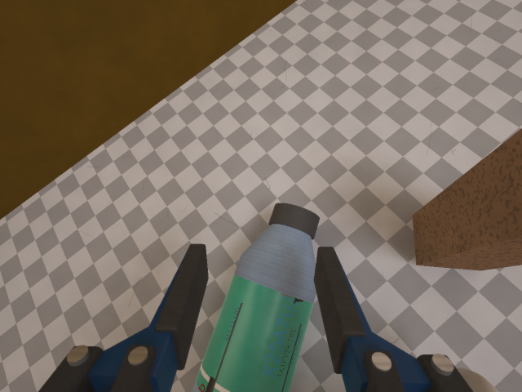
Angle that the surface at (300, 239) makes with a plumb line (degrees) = 48
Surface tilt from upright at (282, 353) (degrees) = 47
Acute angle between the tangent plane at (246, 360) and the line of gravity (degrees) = 86
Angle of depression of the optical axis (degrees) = 68
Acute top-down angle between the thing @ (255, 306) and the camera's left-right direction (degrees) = 71
